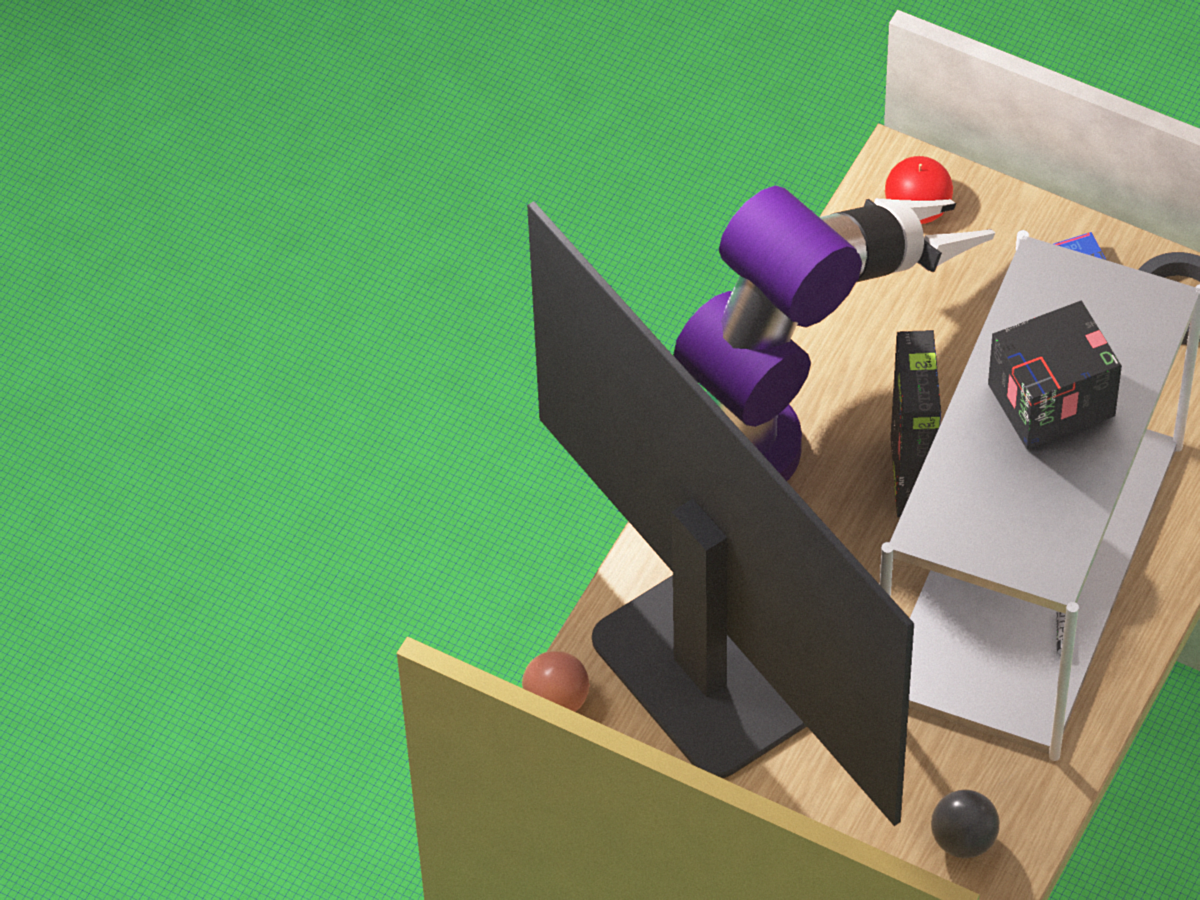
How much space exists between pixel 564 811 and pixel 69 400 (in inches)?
68.32

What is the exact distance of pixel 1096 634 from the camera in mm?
4549

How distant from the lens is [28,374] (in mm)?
5832

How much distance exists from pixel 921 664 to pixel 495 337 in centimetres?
143.7

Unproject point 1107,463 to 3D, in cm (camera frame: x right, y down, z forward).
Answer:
(48.5, 1.3, 434.9)

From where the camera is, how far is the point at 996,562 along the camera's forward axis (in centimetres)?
428.9

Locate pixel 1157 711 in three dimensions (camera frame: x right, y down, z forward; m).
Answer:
(0.676, 0.317, 5.518)

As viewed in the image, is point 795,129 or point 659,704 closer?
point 659,704

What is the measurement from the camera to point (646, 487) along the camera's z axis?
4435 millimetres

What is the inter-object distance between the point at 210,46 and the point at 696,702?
189.6 centimetres

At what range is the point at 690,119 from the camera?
19.818 feet

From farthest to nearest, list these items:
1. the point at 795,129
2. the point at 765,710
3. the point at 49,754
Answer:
the point at 795,129
the point at 49,754
the point at 765,710

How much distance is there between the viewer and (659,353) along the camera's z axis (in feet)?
13.813

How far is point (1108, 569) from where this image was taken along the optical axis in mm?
4592

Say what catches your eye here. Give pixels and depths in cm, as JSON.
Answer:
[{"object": "box", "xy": [913, 409], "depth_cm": 449.4}]

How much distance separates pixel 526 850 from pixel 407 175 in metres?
1.815

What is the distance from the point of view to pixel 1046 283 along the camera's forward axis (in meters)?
4.469

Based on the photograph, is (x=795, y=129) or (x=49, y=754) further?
(x=795, y=129)
